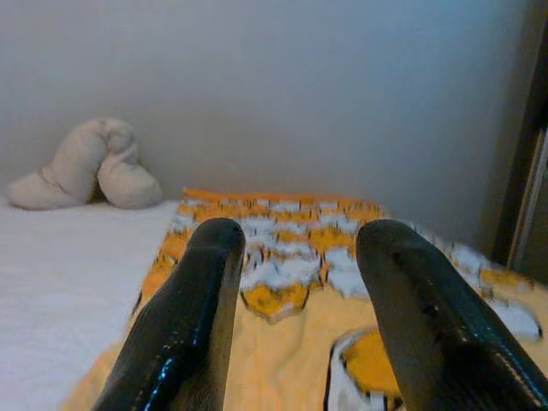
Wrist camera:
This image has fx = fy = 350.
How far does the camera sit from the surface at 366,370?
418 millimetres
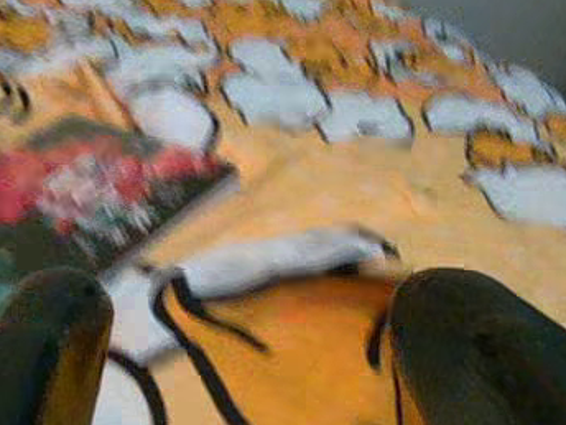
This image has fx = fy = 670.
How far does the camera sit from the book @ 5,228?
332 millimetres
